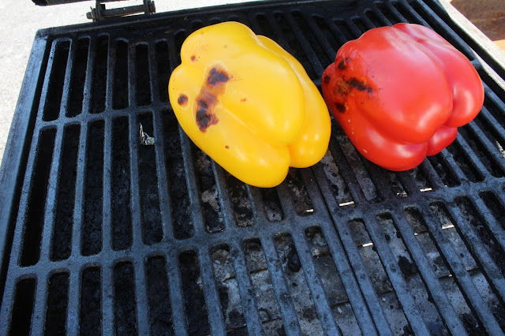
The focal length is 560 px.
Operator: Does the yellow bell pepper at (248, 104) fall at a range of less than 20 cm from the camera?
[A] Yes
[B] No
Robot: B
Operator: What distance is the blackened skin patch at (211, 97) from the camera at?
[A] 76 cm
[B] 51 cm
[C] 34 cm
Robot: C
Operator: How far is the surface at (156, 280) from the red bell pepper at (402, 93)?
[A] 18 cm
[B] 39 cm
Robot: A
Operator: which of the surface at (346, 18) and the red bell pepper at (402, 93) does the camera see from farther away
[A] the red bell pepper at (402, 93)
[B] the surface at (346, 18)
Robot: B
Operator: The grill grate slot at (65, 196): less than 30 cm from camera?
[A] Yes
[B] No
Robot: B
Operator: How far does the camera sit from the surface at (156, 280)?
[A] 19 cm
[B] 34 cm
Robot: B
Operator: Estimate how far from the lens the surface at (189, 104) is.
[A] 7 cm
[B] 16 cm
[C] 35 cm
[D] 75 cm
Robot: C
